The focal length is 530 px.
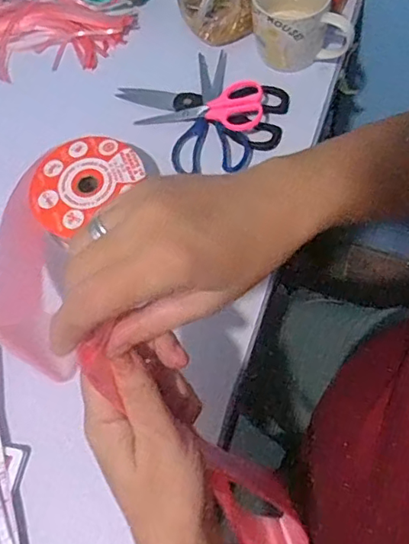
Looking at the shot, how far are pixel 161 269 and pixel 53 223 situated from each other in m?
0.291

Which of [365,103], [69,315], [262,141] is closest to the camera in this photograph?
[69,315]

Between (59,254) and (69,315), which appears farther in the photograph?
(59,254)

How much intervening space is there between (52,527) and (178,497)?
0.199 m

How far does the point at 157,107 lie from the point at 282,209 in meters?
0.359

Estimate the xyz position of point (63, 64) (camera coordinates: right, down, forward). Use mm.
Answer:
(-171, -257, 627)

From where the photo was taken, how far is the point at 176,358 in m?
0.336

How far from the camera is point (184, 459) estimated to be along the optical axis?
0.316 m

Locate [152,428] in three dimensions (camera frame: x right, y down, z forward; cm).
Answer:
(-2.7, 8.1, 31.2)

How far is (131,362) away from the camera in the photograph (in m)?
0.320

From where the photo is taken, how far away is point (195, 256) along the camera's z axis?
24.6 cm

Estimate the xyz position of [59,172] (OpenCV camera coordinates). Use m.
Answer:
(-0.141, -0.102, 0.523)

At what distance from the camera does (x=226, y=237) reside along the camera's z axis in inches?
10.10

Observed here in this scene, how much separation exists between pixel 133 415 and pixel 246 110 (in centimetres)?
35.1

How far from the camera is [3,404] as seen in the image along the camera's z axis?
48.6 centimetres

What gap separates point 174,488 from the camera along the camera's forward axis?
0.315m

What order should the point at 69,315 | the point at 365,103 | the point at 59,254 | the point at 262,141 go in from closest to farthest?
the point at 69,315 < the point at 59,254 < the point at 262,141 < the point at 365,103

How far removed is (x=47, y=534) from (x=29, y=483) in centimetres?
4.0

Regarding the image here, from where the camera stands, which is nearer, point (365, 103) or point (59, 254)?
point (59, 254)

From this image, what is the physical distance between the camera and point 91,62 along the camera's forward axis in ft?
2.075

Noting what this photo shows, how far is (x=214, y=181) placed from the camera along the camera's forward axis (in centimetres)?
27.9

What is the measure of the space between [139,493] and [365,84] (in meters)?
0.699
